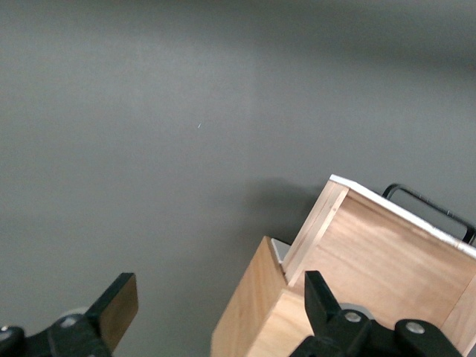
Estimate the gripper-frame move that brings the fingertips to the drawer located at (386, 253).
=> right 25.4 cm / down 8.5 cm / forward 30.8 cm
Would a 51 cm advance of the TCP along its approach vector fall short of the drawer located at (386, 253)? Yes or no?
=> no
